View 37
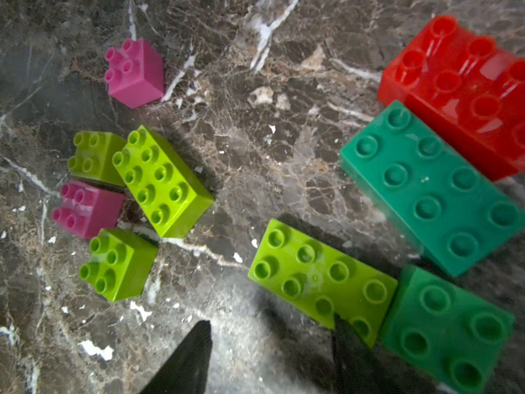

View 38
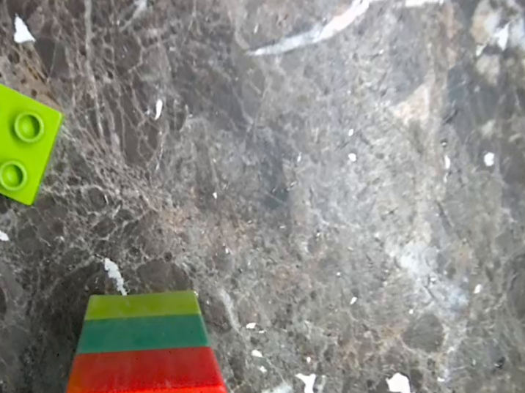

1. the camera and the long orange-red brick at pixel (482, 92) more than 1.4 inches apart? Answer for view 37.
Yes
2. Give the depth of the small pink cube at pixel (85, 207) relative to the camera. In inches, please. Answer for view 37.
I'd estimate 6.0 inches.
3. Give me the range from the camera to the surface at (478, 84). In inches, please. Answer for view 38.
It's 8.0 inches away.
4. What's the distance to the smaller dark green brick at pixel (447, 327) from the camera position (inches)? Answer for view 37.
I'd say 3.0 inches.
